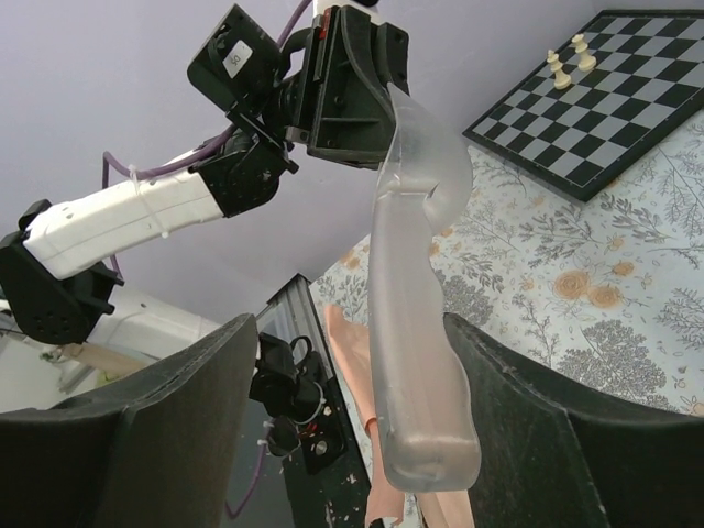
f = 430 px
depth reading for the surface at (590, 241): 20.5 in.
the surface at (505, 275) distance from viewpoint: 22.6 in.
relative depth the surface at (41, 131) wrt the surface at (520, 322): 5.2 in.
